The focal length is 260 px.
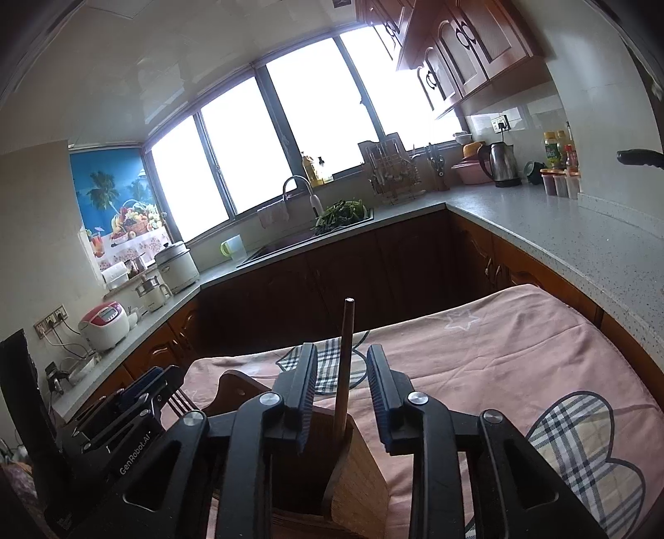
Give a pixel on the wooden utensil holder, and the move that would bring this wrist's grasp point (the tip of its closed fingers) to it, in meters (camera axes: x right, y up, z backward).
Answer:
[357, 476], offset (0.012, -0.085, 0.002)

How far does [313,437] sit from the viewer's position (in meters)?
0.145

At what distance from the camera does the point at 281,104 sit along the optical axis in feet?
5.159

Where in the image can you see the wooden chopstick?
(344, 364)

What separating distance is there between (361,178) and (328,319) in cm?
91.0

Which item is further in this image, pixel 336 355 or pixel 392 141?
pixel 392 141

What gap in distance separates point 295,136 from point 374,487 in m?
2.009

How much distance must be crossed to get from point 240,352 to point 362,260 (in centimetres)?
98.0

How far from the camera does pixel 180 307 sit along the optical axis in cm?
119.7

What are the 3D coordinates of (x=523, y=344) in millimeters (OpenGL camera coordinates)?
(257, -83, -279)

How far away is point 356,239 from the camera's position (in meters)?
1.166

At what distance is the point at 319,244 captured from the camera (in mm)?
1194

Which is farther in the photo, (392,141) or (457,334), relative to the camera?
(392,141)

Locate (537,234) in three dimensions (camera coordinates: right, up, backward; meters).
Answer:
(0.447, 0.111, -0.436)

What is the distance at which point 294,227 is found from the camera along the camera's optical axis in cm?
171.4

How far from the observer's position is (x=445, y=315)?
0.417m

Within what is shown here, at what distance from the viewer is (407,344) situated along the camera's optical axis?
391 mm

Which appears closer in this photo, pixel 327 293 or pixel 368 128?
pixel 327 293

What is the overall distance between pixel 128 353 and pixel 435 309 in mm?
1494

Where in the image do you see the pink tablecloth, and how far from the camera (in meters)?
[498, 356], 0.285 meters
